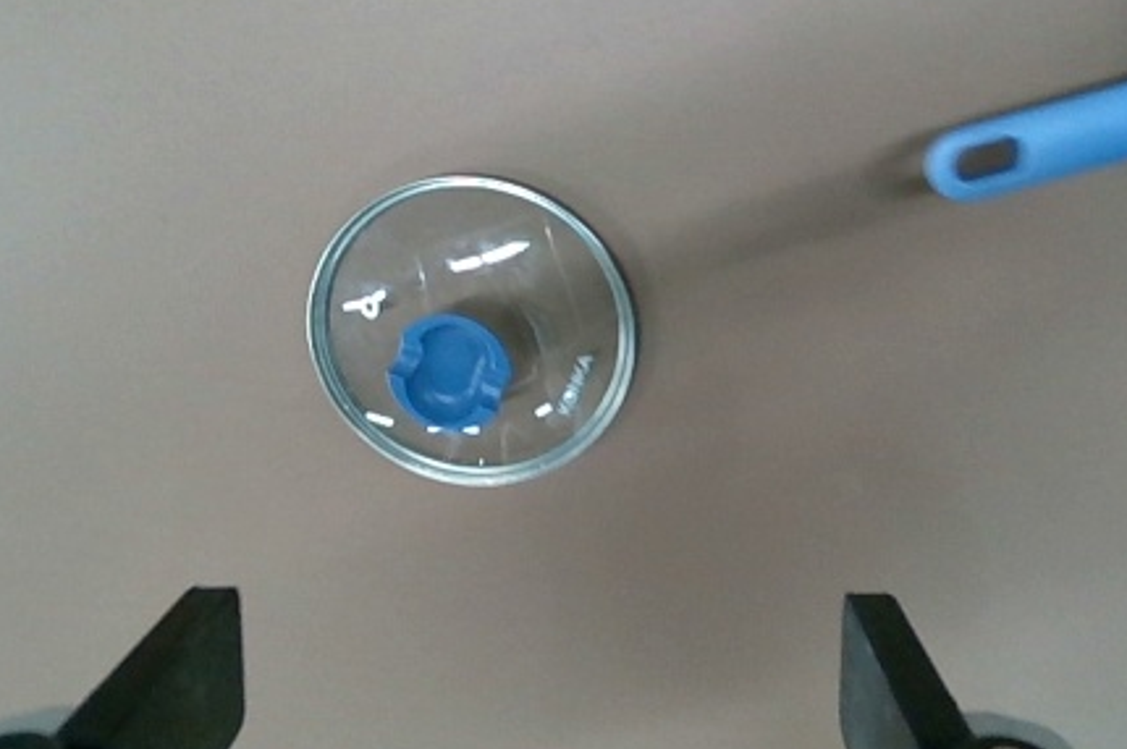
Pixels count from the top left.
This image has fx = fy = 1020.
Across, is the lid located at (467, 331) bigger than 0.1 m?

Yes

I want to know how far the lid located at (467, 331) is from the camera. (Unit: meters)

0.485

